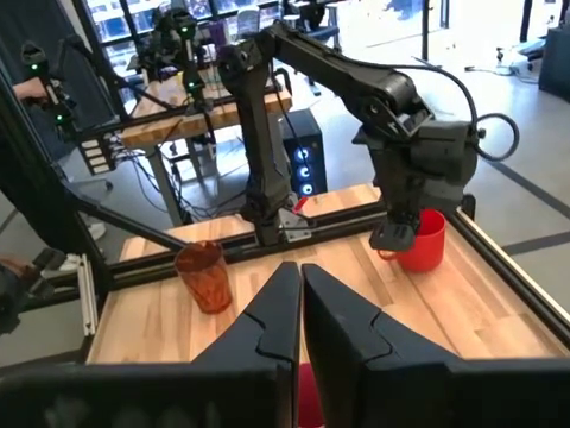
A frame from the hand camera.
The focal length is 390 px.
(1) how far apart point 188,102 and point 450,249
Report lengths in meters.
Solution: Roughly 1.450 m in a straight line.
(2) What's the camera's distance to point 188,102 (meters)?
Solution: 1.816 m from the camera.
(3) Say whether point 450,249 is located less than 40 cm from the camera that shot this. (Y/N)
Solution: N
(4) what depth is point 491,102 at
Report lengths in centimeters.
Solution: Estimated at 347.0 cm.
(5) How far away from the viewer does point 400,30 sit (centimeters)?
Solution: The camera is 476.9 cm from point 400,30.
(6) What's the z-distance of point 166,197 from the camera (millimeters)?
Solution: Point 166,197 sits about 1892 mm away.
